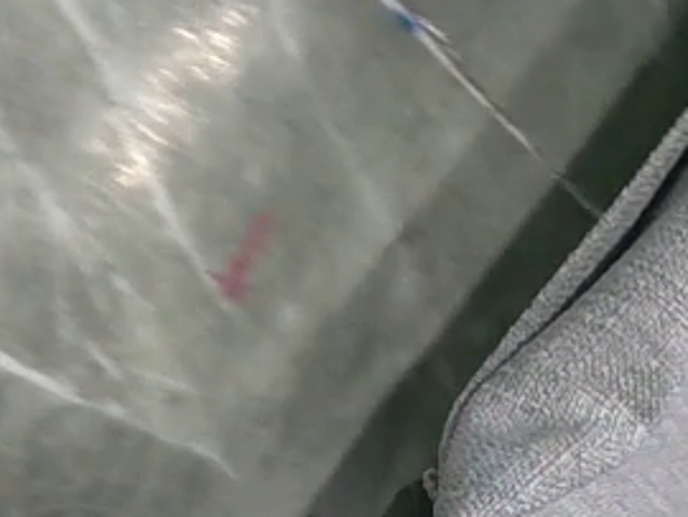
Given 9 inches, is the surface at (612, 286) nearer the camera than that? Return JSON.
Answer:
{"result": true}
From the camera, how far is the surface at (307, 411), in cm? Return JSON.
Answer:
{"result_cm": 16.7}
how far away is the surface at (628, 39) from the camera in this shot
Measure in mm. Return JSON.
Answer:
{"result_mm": 189}
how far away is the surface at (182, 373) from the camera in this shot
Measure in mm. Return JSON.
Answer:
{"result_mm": 158}
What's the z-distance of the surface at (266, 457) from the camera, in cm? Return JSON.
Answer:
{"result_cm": 16.5}
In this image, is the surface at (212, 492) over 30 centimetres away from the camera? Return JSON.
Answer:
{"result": false}
